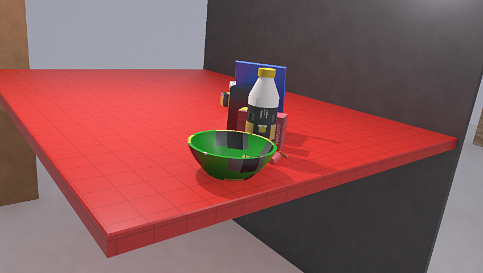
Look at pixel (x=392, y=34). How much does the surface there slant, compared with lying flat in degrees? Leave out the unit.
90

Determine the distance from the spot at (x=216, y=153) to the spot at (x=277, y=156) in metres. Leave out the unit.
0.11

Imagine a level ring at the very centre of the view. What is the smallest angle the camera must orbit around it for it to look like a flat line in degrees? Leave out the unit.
17

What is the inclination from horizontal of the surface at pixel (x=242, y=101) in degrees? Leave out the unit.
90

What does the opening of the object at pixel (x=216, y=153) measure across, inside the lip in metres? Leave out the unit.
0.13

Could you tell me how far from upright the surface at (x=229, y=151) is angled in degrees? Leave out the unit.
38

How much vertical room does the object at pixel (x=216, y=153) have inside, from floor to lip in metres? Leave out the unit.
0.05

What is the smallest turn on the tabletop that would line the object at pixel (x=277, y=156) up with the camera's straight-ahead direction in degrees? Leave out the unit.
25

